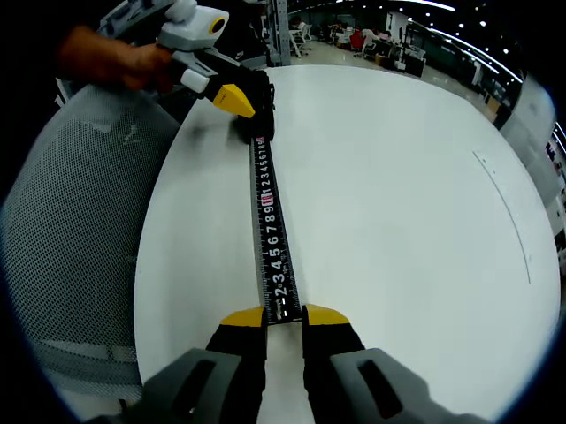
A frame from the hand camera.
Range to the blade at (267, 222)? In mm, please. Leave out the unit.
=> 148
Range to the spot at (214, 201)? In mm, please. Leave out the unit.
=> 187
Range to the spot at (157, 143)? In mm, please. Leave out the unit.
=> 249
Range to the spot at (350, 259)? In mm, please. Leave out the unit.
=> 149
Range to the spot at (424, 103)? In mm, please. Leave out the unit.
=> 312
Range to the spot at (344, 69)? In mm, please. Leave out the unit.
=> 414
